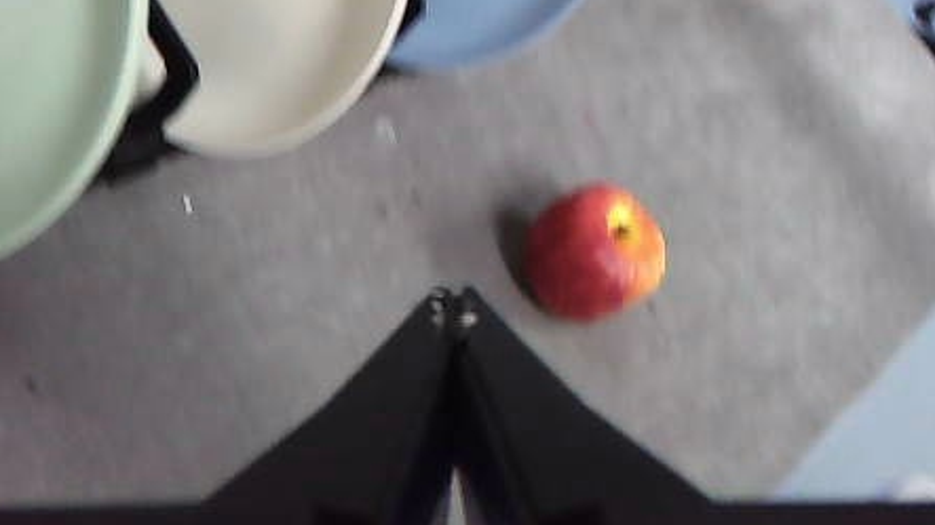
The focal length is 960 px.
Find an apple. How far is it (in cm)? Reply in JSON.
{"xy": [594, 243], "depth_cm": 49.5}
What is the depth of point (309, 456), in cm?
8.7
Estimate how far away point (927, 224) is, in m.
0.770
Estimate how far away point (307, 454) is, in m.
0.087
